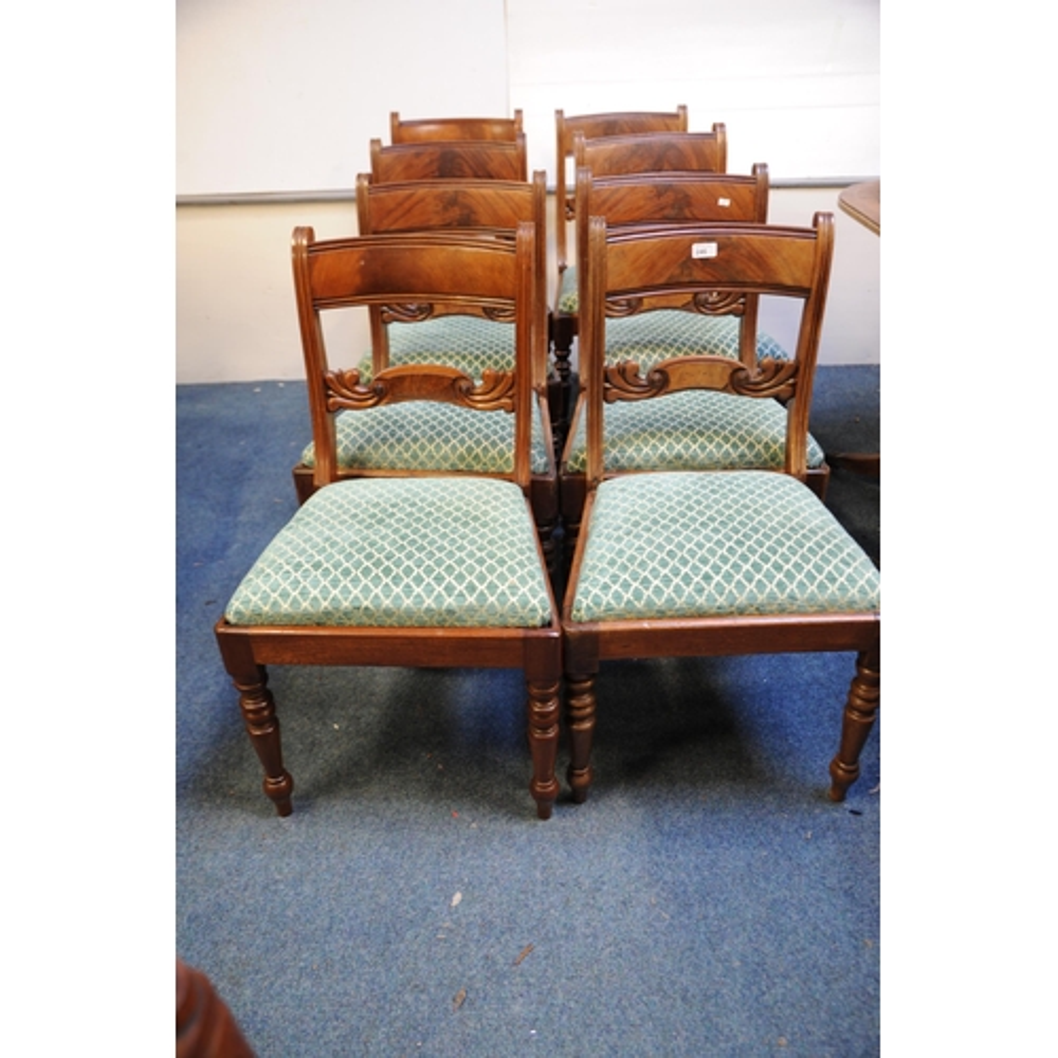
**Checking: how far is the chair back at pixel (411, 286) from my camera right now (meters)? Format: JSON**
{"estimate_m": 2.0}

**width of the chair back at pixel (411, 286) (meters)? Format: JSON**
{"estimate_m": 0.4}

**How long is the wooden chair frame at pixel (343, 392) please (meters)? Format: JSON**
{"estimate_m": 0.9}

